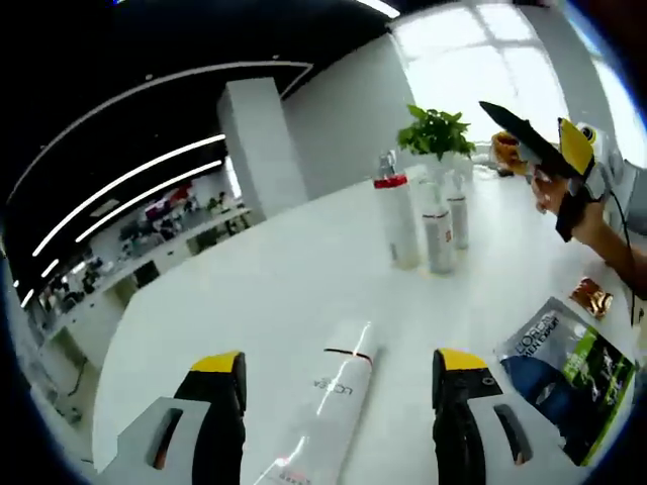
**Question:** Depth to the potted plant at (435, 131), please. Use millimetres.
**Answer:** That's 731mm.

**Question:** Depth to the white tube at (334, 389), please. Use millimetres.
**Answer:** That's 131mm.

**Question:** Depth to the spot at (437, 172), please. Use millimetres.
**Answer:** That's 795mm.

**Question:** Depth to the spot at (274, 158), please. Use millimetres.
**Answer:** That's 2560mm.

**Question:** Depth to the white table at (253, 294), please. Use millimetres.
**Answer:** That's 343mm.

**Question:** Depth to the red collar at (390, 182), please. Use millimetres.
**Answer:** That's 241mm.

